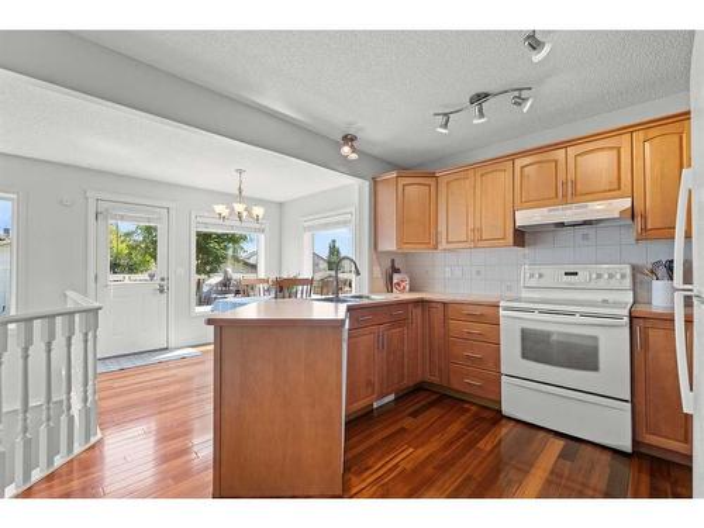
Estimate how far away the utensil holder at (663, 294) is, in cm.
212.5
